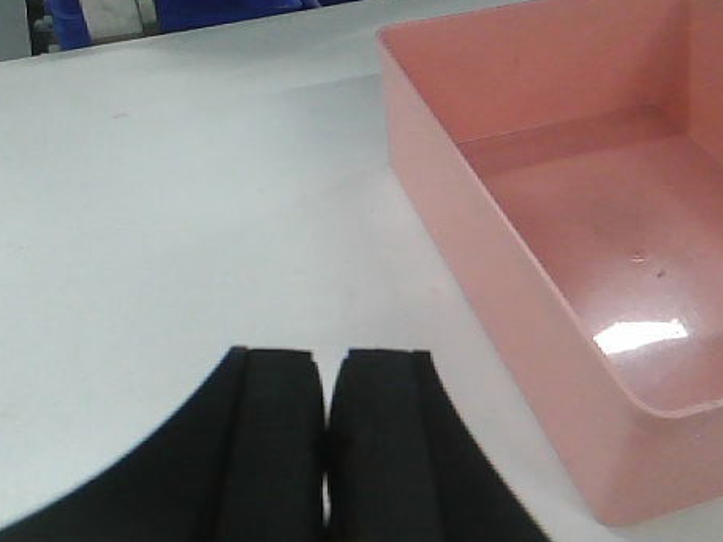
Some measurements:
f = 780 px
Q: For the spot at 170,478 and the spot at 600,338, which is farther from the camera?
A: The spot at 600,338 is the farther one.
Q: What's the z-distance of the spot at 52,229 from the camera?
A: 493 millimeters.
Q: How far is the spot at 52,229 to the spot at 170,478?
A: That's roughly 453 millimeters.
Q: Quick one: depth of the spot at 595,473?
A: Roughly 350 millimeters.
